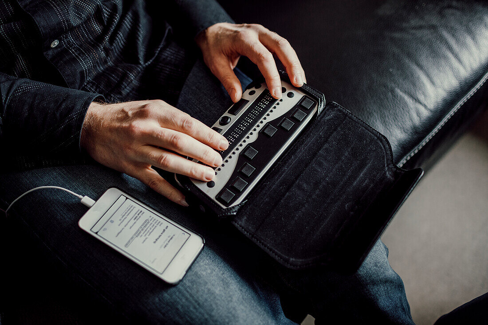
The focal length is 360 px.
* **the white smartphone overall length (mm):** 112
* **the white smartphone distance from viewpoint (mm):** 350
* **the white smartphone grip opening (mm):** 52
